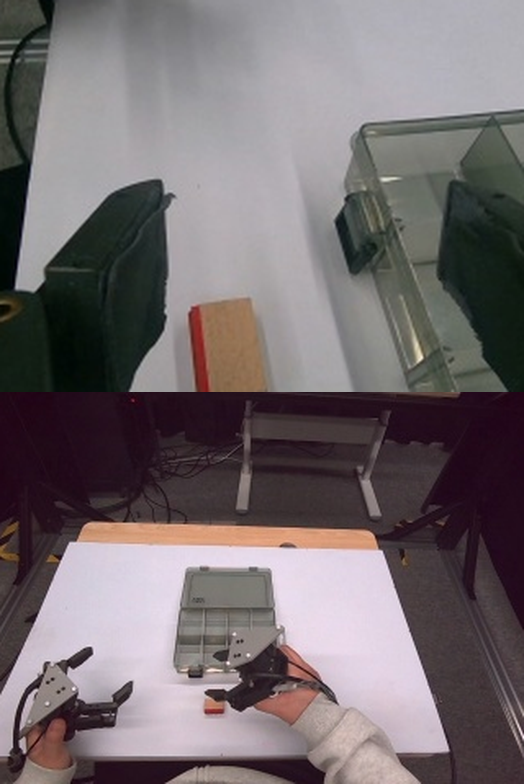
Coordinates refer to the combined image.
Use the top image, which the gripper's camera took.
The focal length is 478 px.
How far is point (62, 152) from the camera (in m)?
0.236
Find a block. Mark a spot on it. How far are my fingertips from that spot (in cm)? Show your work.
Where the fingertips would meet: pixel (302, 209), depth: about 11.2 cm
Block: pixel (229, 351), depth: about 17.3 cm
Ahead = object depth - fingertip depth = 17.3 - 11.2 = 6.1 cm
Right of the fingertips: about -2.2 cm
Down from the fingertips: about 5.5 cm
Straight-line distance = sqrt(ahead^2 + right^2 + down^2) = sqrt(6.1^2 + (-2.2)^2 + 5.5^2) = 8.5 cm
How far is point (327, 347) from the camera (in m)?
0.193
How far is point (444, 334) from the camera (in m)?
0.197
